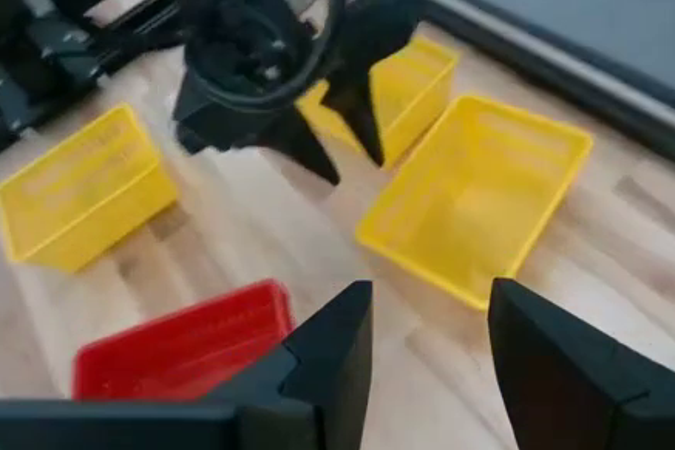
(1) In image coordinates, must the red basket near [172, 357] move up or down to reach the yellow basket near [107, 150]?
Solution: up
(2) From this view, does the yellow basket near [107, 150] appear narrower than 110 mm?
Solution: no
